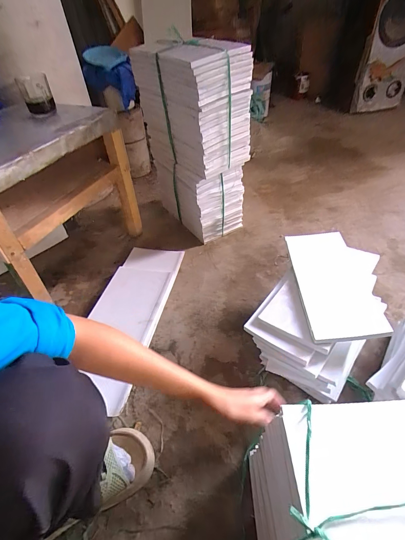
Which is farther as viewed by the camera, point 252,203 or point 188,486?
point 252,203

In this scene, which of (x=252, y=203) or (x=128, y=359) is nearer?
(x=128, y=359)

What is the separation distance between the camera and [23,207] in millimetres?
649

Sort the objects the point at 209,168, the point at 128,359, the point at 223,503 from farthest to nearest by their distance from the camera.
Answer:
the point at 209,168, the point at 223,503, the point at 128,359

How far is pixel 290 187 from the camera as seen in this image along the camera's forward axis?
1.132 meters

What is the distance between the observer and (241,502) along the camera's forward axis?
0.442 meters

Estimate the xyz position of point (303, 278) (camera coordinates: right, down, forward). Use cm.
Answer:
(22.5, 2.0, 63.7)

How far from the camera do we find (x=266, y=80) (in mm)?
1535

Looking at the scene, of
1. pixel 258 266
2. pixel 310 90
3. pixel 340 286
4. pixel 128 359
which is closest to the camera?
pixel 128 359

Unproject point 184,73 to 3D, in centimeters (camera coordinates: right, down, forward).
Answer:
(-3.8, -42.0, 60.9)

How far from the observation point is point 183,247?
918mm

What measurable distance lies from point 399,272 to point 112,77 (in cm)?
116.2

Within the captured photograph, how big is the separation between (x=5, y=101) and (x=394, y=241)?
1179 mm

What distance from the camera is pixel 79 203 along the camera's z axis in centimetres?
66.6

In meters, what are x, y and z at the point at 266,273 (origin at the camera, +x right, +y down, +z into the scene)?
(0.181, 0.011, 0.810)

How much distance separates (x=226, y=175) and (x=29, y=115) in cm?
50.6

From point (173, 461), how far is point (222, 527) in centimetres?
11.9

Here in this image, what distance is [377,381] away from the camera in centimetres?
44.4

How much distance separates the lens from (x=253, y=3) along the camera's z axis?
4.929 feet

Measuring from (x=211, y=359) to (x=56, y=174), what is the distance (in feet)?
1.777

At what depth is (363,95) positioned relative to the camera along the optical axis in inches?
66.16

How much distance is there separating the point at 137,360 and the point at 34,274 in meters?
0.416
